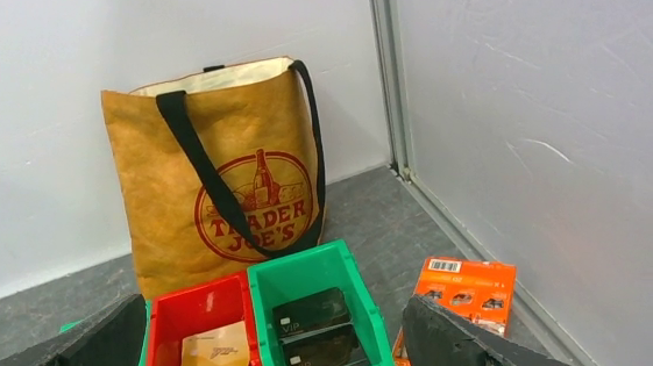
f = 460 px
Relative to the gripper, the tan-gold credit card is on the left.
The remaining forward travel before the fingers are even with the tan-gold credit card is 174 millimeters.
